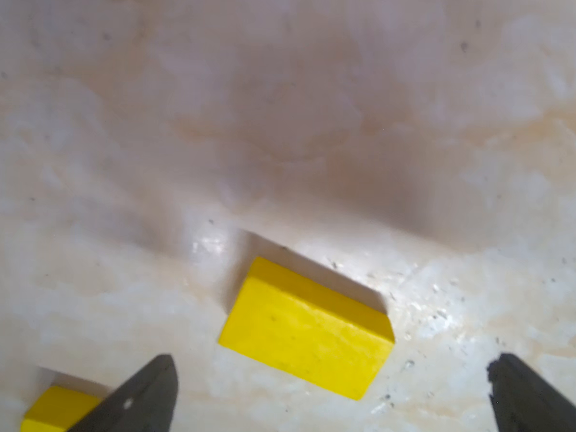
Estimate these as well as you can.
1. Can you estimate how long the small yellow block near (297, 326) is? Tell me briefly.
Somewhere around 59 mm.
